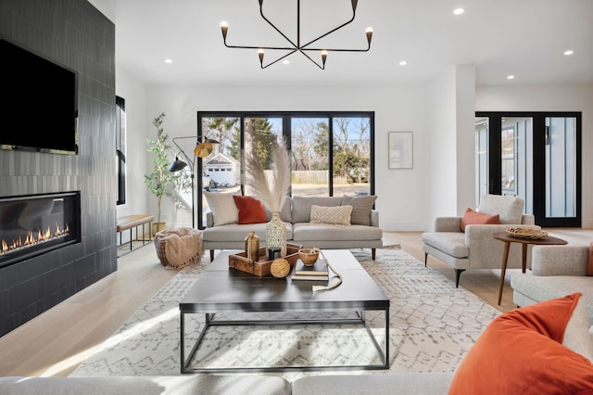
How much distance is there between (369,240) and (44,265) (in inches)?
128

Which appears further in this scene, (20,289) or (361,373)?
(20,289)

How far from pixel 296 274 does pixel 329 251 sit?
38.1 inches

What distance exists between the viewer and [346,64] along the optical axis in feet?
18.6

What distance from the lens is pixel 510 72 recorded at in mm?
6184

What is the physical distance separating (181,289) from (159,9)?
2872 mm

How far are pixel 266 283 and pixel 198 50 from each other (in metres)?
3.98

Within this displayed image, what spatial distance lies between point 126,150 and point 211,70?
192 centimetres

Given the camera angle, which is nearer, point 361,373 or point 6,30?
point 361,373

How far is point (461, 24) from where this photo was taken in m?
4.28

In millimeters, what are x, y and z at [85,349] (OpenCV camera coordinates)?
(-1269, 912, 2205)

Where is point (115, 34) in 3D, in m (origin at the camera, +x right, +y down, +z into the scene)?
(-2.20, -1.98, 4.46)

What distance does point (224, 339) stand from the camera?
2.29 metres

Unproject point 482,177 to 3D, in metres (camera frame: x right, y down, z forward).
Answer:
(3.66, -0.39, 7.21)

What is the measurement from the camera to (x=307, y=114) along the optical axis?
7035 mm

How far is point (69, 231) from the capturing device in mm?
3324

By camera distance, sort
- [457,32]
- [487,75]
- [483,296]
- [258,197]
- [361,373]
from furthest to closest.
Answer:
[487,75]
[457,32]
[483,296]
[258,197]
[361,373]

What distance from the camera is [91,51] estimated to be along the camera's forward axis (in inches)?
142

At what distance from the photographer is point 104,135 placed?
12.6 feet

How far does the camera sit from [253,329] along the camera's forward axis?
245 centimetres

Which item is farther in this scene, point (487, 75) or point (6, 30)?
point (487, 75)

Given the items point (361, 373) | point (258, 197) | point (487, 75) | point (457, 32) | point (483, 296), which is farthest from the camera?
point (487, 75)

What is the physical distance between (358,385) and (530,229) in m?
2.54
